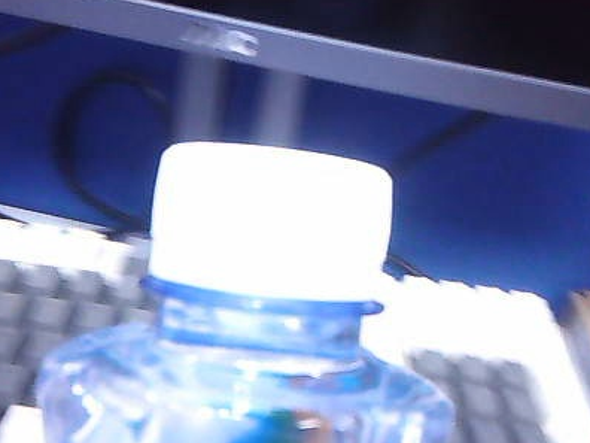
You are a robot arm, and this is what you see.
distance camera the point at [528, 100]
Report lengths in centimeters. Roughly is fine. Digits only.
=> 26
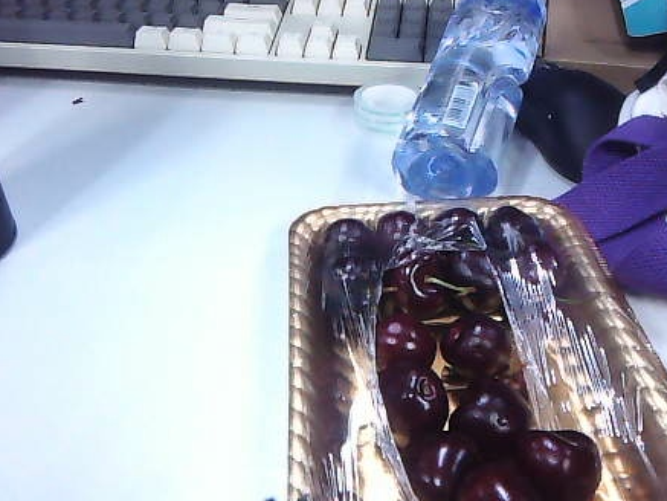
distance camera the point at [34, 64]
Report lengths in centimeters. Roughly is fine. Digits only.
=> 50
